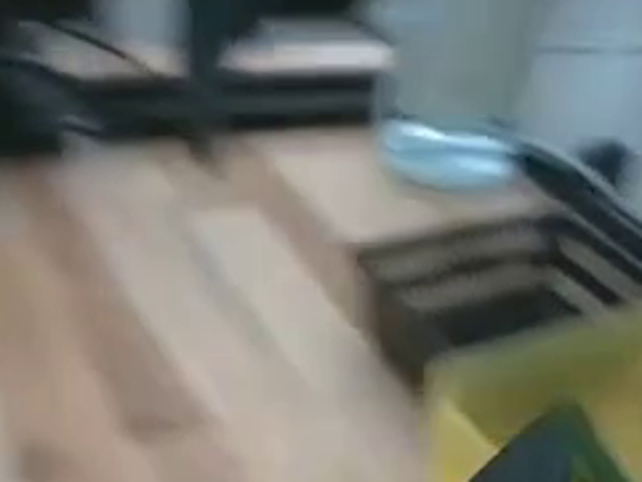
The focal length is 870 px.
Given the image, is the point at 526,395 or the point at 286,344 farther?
the point at 286,344

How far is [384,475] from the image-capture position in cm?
39.8

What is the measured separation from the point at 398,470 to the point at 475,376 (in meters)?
0.07

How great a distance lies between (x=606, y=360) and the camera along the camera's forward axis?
41.8cm

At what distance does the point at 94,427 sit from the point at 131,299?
10.1 centimetres

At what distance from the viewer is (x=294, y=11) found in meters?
0.30

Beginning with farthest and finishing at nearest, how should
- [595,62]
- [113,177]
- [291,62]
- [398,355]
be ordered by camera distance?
[595,62] → [291,62] → [113,177] → [398,355]

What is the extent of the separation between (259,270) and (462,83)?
0.21 m

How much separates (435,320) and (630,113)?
3152 mm

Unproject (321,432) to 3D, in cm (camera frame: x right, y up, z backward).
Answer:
(0.1, -9.1, -42.0)

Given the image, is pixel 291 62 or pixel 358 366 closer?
pixel 358 366

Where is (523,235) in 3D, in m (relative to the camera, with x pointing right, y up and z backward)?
(0.124, 0.004, -0.524)

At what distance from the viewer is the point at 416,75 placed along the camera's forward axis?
63.5 cm

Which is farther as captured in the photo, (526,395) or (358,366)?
(358,366)

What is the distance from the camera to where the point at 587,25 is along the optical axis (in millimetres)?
4350

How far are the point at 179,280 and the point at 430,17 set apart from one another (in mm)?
243

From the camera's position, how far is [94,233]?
0.56 m

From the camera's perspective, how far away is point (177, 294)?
0.51 meters

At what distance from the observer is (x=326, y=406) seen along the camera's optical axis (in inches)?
17.16

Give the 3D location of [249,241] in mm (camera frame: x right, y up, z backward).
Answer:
(-41, -1, -565)

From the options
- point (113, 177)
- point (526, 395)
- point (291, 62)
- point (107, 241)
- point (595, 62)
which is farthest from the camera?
point (595, 62)

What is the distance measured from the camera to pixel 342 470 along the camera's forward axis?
0.40 meters

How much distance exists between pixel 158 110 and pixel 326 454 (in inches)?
13.50
